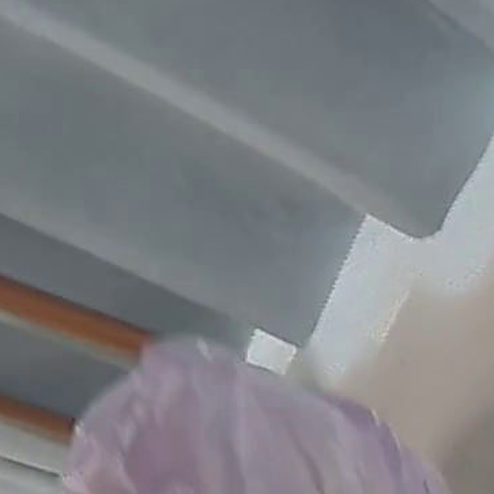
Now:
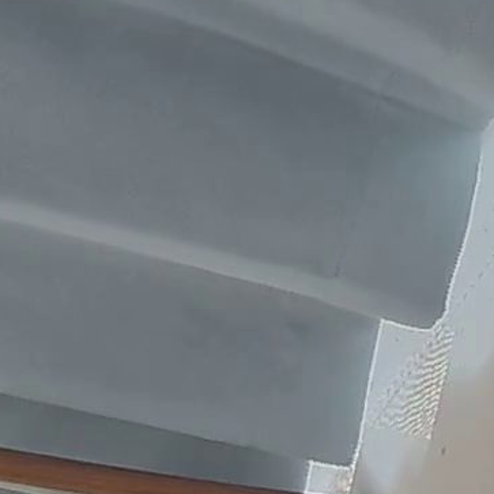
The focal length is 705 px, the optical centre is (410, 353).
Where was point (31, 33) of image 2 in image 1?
out of view
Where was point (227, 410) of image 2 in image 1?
[199, 270]
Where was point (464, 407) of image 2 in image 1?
[434, 325]
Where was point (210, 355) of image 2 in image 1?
[196, 214]
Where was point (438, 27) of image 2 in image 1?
out of view
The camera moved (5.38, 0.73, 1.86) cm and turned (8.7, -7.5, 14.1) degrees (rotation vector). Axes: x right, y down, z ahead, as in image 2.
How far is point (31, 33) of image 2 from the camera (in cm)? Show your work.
Same point in image 1: out of view, so can't triangulate
Depth by eye ≈ 39.9 cm
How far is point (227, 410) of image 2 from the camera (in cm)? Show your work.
Same point in image 1: (199, 270)
Lens distortion: too large to triangulate
Depth by eye ≈ 60.8 cm
